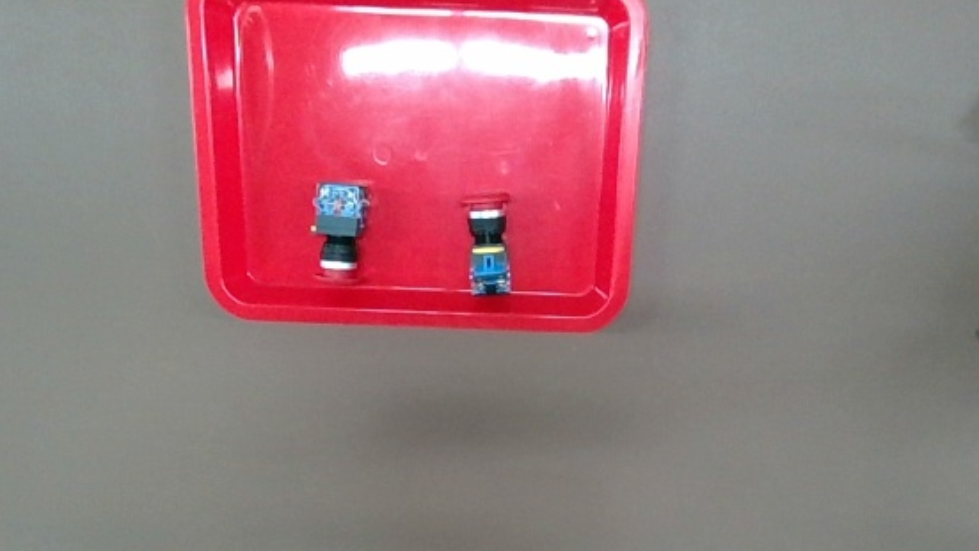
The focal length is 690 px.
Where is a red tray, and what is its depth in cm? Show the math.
Pixel: (445, 86)
Edge pixels: (196, 136), (637, 152)
Size in the image = √((637 - 196)² + (152 - 136)²) = 441 px
Real size ≈ 32.8 cm
Distance from the camera = focal length · real size / size in the image = 690 · 32.8 / 441 = 51.3 cm
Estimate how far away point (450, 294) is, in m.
0.562
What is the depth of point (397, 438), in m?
0.598
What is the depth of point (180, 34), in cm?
51.9
